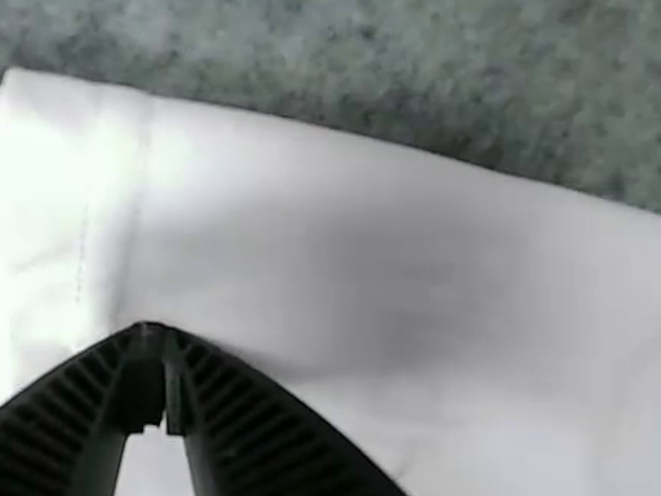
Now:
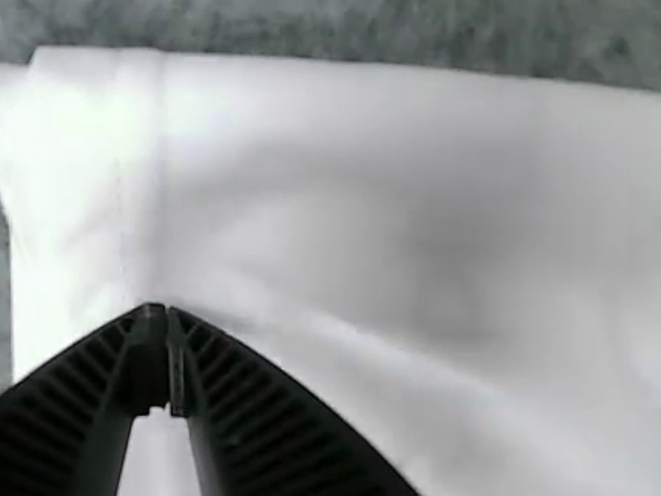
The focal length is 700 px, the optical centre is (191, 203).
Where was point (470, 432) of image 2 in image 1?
out of view
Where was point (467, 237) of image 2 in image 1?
[423, 345]
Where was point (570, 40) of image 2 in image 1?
[567, 167]
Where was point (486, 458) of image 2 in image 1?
out of view
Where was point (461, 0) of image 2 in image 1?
[464, 106]
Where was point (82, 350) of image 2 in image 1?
moved
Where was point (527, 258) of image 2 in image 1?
[480, 374]
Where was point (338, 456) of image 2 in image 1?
on the gripper
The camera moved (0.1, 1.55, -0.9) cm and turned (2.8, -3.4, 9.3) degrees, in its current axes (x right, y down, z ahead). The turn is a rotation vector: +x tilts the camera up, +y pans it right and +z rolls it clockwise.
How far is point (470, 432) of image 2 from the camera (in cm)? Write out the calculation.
Same point in image 1: out of view, so can't triangulate
Depth by eye ≈ 12.8 cm
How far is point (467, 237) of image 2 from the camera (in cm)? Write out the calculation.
Same point in image 1: (423, 345)
Lens distortion: small
Without the rotation = (423, 345) rotated by (-2.8, 3.4, -9.3) degrees = (496, 340)
Disparity in y = 340 − 237 = 103 px
Pixels from centre = 340 − 203 = 137 px
Depth = (focal length × move down − pixels from centre × move ahead) / disparity = (700 × 1.55 − 137 × (-0.9)) / 103 = (1085 − (-123.3)) / 103 = 1208.3 / 103 = 11.7 cm
